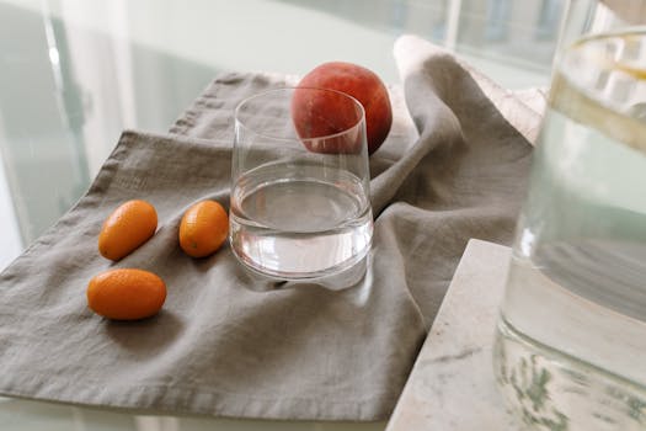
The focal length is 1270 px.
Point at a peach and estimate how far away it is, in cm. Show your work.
Location: (335, 106)
Edge pixels: (293, 102), (391, 110)
Size in pixels = √((391 - 293)² + (110 - 102)²) = 98 px
Physical size ≈ 6.5 cm
Distance = focal length × physical size / size in pixels = 1270 × 6.5 / 98 = 84.2 cm
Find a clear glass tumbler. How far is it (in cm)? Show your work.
Location: (299, 184)
Edge pixels: (299, 88), (302, 280)
Size in pixels = √((302 - 299)² + (280 - 88)²) = 192 px
Physical size ≈ 11.2 cm
Distance = focal length × physical size / size in pixels = 1270 × 11.2 / 192 = 74.1 cm
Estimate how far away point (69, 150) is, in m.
0.871
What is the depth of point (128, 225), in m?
0.737
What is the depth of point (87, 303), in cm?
69.5
